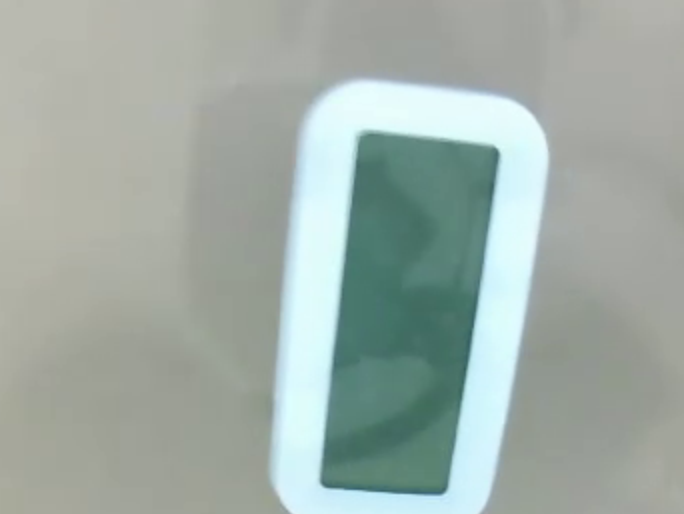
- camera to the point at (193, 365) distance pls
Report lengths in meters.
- 0.256 meters
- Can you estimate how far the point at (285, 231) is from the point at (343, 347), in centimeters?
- 5.7 centimeters
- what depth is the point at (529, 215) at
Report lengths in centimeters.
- 20.2 centimeters
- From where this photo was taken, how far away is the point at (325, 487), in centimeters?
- 21.4 centimeters
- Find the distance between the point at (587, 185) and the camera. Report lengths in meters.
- 0.248 meters
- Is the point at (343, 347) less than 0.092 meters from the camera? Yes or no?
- no
